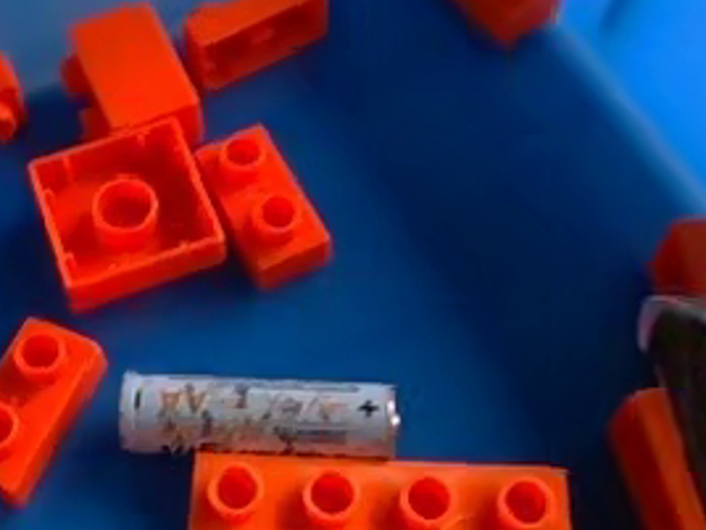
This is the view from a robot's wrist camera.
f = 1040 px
[request] Tell me the width of the batteries in the real world. Give it in cm.
[reply] 1.2 cm
[request] I'm curious how long the batteries is. Give it in cm.
[reply] 4.7 cm
[request] Quick one: depth of the batteries in cm?
[reply] 17.6 cm
